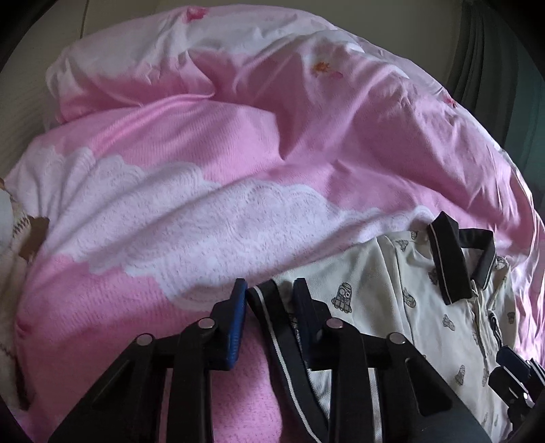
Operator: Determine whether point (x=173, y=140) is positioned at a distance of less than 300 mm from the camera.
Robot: Yes
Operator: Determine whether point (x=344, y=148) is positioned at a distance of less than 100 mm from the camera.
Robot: No
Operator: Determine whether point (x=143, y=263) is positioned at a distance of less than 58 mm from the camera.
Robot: No
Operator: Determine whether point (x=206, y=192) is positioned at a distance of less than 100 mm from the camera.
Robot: No
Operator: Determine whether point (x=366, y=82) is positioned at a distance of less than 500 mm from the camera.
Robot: Yes
